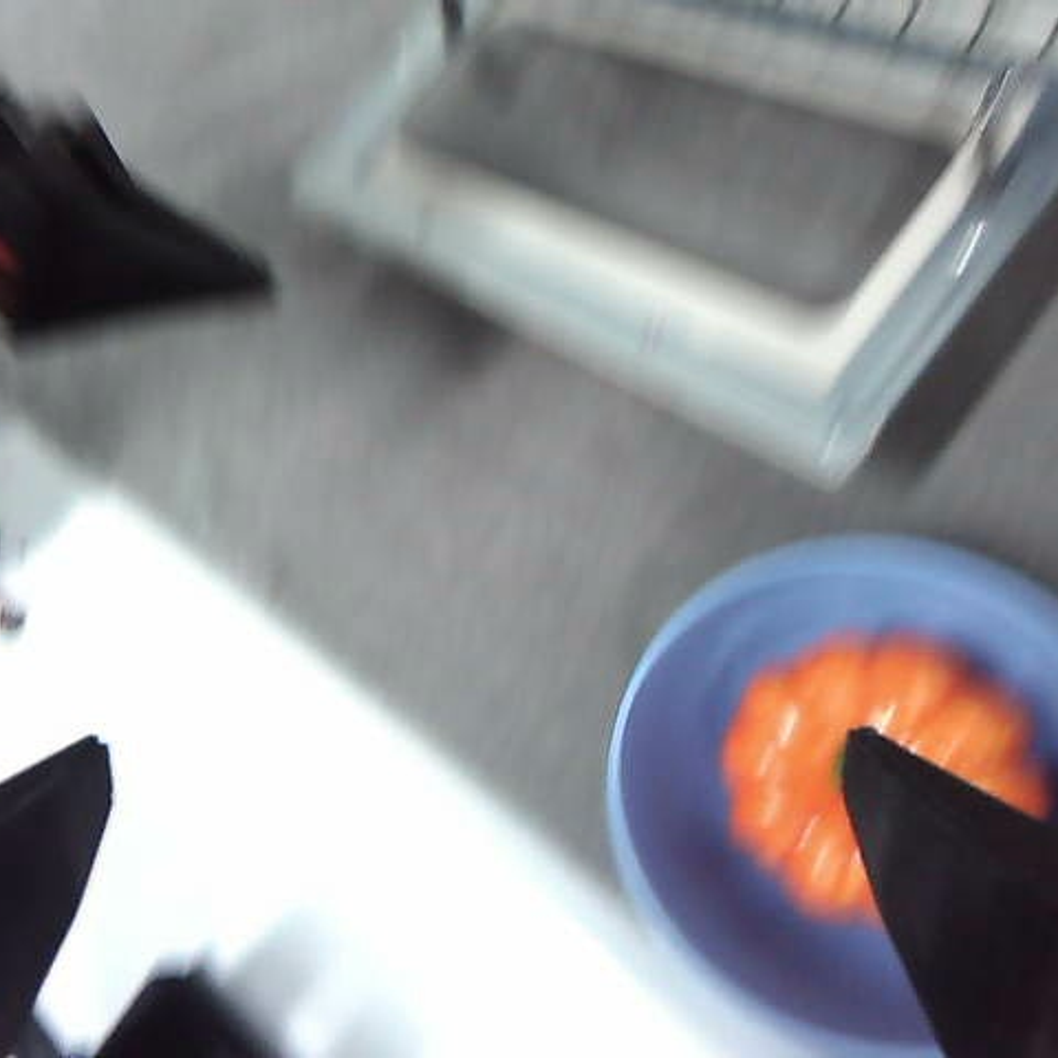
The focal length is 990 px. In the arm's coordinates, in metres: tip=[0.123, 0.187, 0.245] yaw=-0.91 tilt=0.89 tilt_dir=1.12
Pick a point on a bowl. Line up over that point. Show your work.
Bowl: pixel (688, 882)
Going straight down, the gripper lands at: (788, 871)
Gap right in the image ≈ -0.033 m
Gap up in the image ≈ -0.001 m
Image right, in the arm's axes = (cos(yaw), sin(yaw)) = (cos(-0.91), sin(-0.91)) = (0.614, -0.790)
Image up, in the arm's axes = (-sin(yaw), cos(yaw)) = (0.790, 0.614)
Move = gap right · image right + gap up · image up = -0.033 · (0.614, -0.790) + (-0.001) · (0.790, 0.614) = (-0.021, 0.025) m
Target = tip + move = (0.123, 0.187) + (-0.021, 0.025) = (0.102, 0.212) m
Distance to move = √((-0.021)² + 0.025²) = 0.033 m
Already lined up (within 0.02 m)? 0.033 ≥ 0.02, so no
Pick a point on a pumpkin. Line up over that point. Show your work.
Pumpkin: pixel (790, 774)
Going straight down, the gripper lands at: (788, 871)
Gap right in the image ≈ 0.003 m
Gap up in the image ≈ 0.025 m
Image right, in the arm's axes = (cos(yaw), sin(yaw)) = (cos(-0.91), sin(-0.91)) = (0.614, -0.790)
Image up, in the arm's axes = (-sin(yaw), cos(yaw)) = (0.790, 0.614)
Move = gap right · image right + gap up · image up = 0.003 · (0.614, -0.790) + 0.025 · (0.790, 0.614) = (0.022, 0.013) m
Target = tip + move = (0.123, 0.187) + (0.022, 0.013) = (0.145, 0.200) m
Distance to move = √(0.022² + 0.013²) = 0.026 m
Already lined up (within 0.02 m)? 0.026 ≥ 0.02, so no
